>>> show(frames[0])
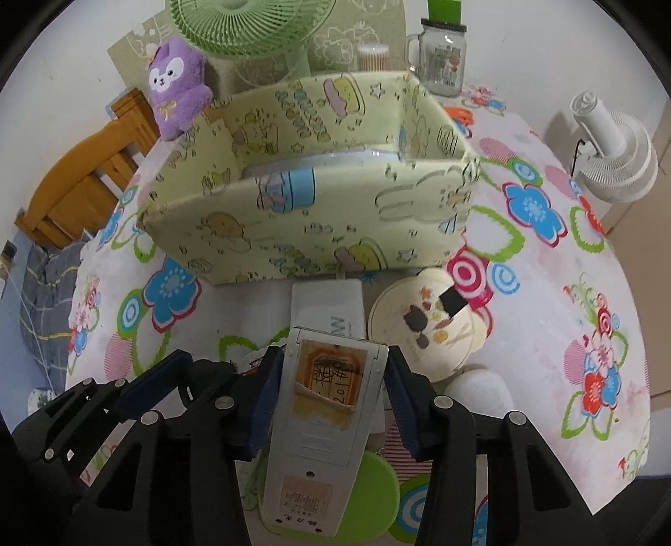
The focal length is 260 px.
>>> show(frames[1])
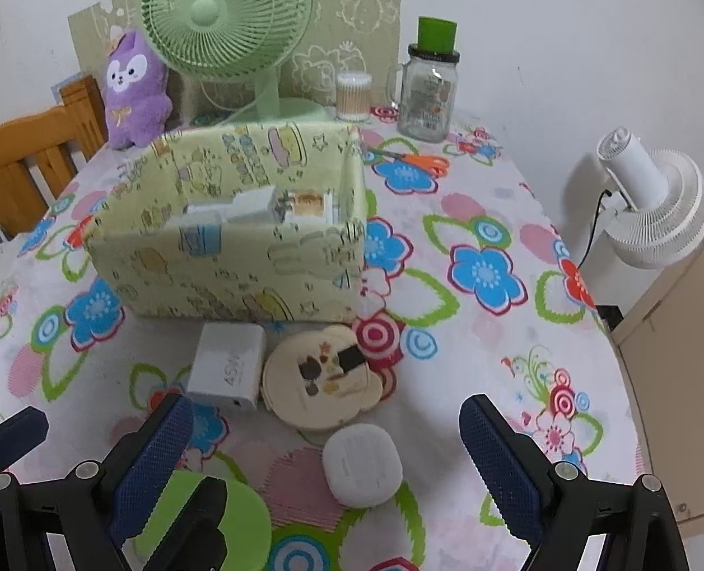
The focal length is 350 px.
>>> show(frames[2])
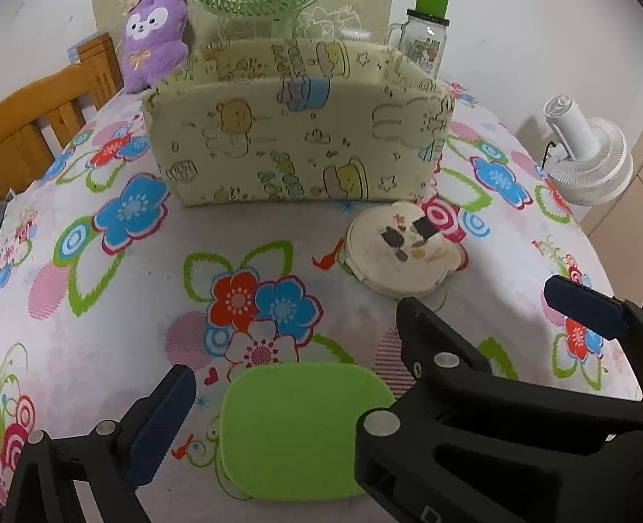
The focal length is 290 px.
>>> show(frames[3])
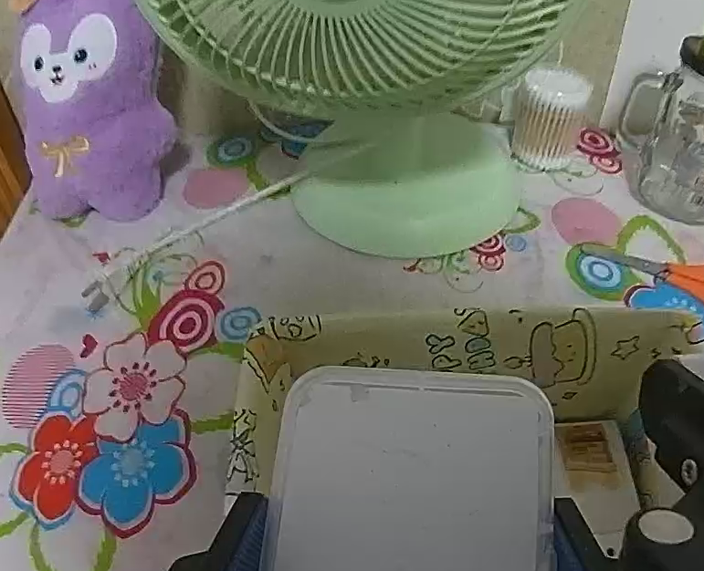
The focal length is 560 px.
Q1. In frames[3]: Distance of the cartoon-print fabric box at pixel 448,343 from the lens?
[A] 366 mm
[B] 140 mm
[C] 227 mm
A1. [C] 227 mm

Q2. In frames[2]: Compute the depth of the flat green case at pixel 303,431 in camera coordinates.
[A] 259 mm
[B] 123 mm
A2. [B] 123 mm

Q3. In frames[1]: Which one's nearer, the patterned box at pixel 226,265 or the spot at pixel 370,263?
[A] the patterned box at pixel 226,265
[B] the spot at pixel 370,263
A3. [A] the patterned box at pixel 226,265

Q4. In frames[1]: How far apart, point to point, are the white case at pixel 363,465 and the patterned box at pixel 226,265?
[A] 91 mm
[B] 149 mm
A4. [B] 149 mm

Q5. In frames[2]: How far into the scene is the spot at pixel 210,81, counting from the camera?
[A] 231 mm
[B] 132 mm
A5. [A] 231 mm

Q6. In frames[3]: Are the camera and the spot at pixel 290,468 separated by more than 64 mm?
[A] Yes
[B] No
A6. [A] Yes

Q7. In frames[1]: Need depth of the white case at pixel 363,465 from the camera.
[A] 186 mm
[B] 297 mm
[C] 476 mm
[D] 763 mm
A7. [A] 186 mm

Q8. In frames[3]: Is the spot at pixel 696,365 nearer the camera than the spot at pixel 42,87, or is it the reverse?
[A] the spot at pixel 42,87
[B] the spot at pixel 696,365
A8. [B] the spot at pixel 696,365

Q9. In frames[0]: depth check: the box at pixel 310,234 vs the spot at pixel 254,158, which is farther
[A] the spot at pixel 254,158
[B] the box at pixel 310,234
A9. [A] the spot at pixel 254,158

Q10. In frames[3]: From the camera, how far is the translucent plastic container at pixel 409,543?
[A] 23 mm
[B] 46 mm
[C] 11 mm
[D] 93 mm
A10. [D] 93 mm

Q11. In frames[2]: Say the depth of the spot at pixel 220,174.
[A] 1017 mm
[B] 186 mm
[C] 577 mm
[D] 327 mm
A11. [B] 186 mm

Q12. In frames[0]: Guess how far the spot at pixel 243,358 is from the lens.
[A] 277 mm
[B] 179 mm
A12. [B] 179 mm

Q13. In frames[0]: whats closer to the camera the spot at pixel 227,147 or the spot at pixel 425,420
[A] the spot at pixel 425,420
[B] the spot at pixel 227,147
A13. [A] the spot at pixel 425,420

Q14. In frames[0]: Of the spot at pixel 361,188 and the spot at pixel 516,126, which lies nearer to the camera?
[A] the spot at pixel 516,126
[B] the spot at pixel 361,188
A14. [B] the spot at pixel 361,188

